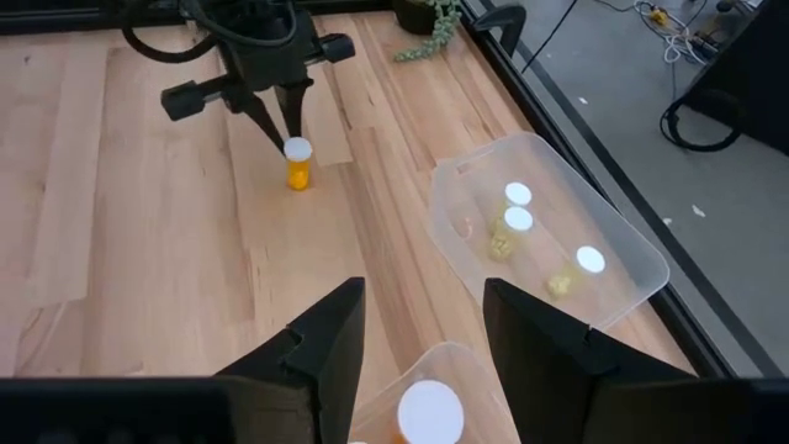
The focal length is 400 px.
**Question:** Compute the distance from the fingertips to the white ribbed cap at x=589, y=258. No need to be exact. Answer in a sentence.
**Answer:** The gap from the gripper tips to the white ribbed cap at x=589, y=258 is around 299 mm.

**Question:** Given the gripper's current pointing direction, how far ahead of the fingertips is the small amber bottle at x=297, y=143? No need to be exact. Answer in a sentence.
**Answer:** The gripper's remaining advance to be level with the small amber bottle at x=297, y=143 is 315 mm.

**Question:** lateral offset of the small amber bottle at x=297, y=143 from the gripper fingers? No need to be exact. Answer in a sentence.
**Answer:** Compared with the fingertips, the small amber bottle at x=297, y=143 sits off to the side by 109 mm to the left.

